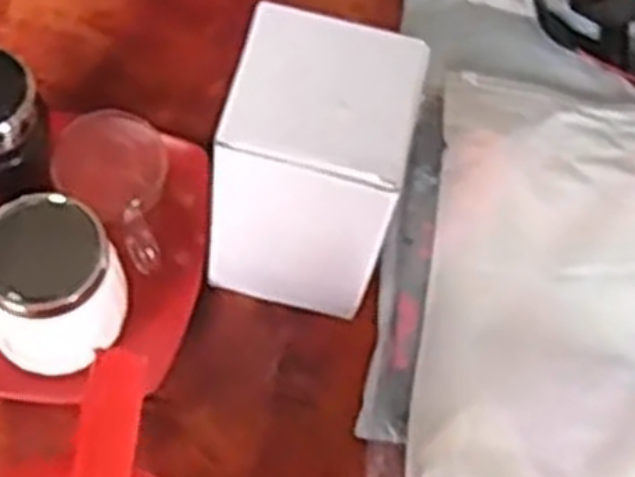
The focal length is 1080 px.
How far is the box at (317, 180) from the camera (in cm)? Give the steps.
Endpoints: (342, 20), (273, 304)
Actual size ≈ 19.0 cm
Apparent size = sqrt((342 - 273)^2 + (304 - 20)^2) = 292 px
Distance = focal length * actual size / apparent size = 1080 * 19.0 / 292 = 70.3 cm
